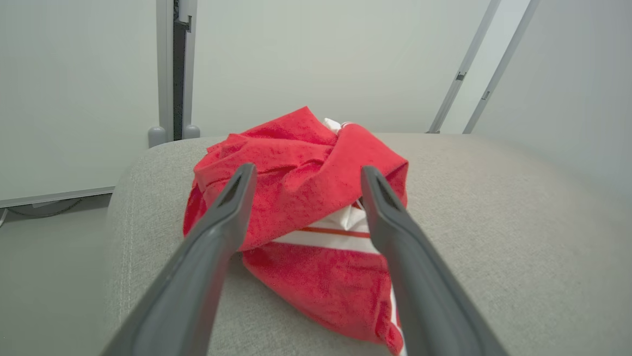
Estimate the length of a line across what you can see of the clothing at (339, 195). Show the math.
True size ~ 12.6 cm
Opposite edges: (276, 291), (377, 138)
Apparent size = sqrt((377 - 276)**2 + (291 - 138)**2) = 183 px
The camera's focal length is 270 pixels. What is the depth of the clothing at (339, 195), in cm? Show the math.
Depth = focal length * true size / apparent size = 270 * 12.6 / 183 = 18.6 cm
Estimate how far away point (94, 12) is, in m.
0.468
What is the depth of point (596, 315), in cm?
24.4
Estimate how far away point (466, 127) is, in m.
1.063
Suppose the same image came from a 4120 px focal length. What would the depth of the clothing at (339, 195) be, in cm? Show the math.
Depth = focal length * true size / apparent size = 4120 * 12.6 / 183 = 283.7 cm
